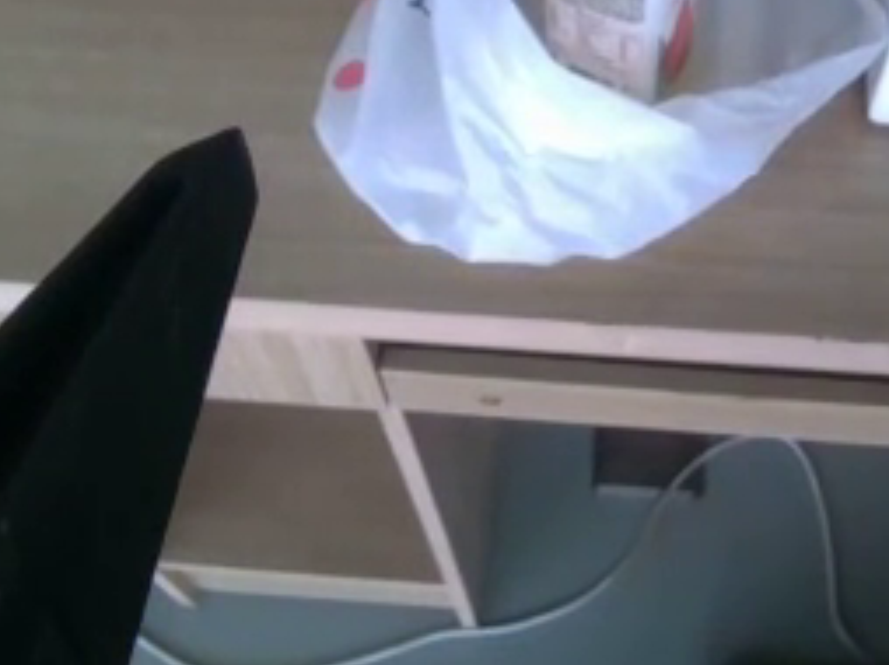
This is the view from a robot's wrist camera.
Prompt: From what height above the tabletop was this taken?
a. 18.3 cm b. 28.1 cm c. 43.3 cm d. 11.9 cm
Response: c

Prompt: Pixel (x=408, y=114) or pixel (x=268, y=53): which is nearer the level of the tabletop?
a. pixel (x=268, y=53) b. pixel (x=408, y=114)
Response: a

